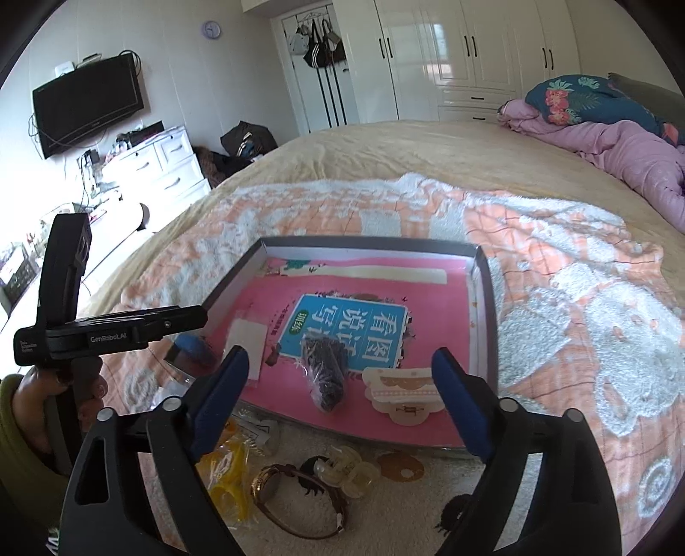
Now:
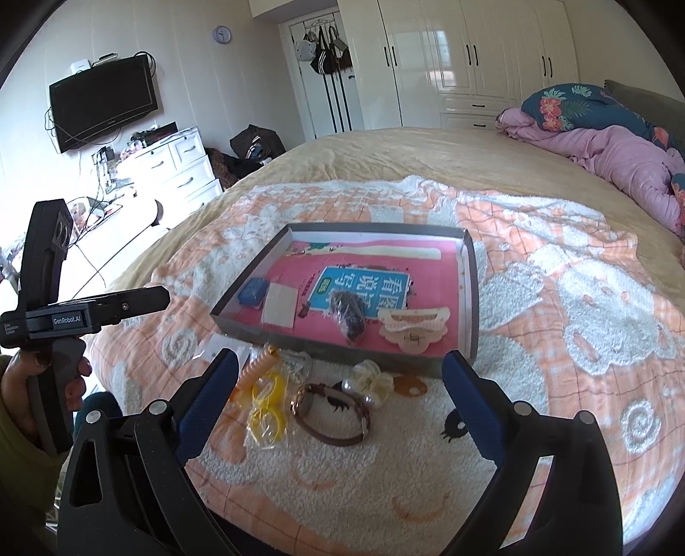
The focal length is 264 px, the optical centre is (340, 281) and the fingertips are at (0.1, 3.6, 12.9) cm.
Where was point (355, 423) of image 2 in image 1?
[330, 511]
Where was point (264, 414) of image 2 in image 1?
[222, 492]
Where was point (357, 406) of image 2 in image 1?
[333, 496]
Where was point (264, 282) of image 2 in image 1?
[230, 313]
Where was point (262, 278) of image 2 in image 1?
[228, 307]
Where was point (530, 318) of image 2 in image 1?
[557, 369]
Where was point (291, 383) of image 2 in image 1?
[254, 457]
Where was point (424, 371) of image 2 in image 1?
[423, 450]
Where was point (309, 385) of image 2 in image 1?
[274, 466]
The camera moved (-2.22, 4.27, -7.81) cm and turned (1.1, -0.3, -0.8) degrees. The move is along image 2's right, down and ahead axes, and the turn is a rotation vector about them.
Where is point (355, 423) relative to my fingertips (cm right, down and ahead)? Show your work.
In image 1: (330, 511)
Lens distortion: too large to triangulate
Depth by eye: about 21.1 cm
Right of the camera: about 1.3 cm
Down from the camera: about 12.7 cm
Offset = (right, down, depth) - fingertips = (1.3, 12.7, 21.1) - (0.1, 3.6, 12.9) = (1.2, 9.1, 8.2) cm
Would the fingertips close on that exact spot? no
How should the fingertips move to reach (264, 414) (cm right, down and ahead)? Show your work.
In image 1: (222, 492)
Lens distortion: too large to triangulate
Depth by eye: about 21.6 cm
Right of the camera: about -7.1 cm
Down from the camera: about 12.4 cm
Offset = (right, down, depth) - fingertips = (-7.1, 12.4, 21.6) - (0.1, 3.6, 12.9) = (-7.2, 8.8, 8.7) cm
Would the fingertips close on that exact spot? no
